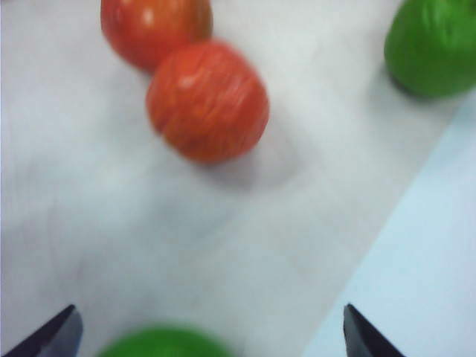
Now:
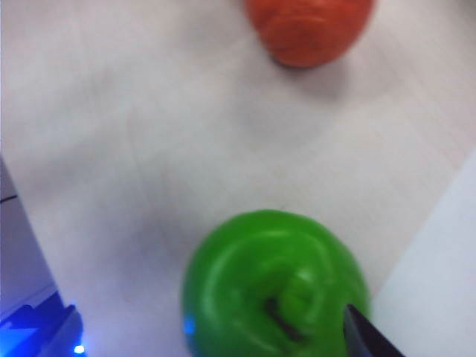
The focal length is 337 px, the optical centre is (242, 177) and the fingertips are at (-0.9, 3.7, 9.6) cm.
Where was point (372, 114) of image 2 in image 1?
[279, 200]
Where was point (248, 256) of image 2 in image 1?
out of view
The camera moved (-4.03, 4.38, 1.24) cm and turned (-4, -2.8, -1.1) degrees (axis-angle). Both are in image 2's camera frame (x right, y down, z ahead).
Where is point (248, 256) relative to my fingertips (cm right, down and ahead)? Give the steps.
Same point in image 1: out of view, so can't triangulate
Depth: about 13.2 cm
Right of the camera = (x - centre x) * depth / focal length = (248 - 242) * 13.2 / 337 = 0.2 cm
Down from the camera = (y - centre y) * depth / focal length = (256 - 177) * 13.2 / 337 = 3.1 cm
From the fingertips = (right, down, depth) - fingertips = (0.2, 3.1, 13.2) - (-0.9, 3.7, 9.6) = (1.1, -0.6, 3.6) cm
Is that point where the fingertips would close? no
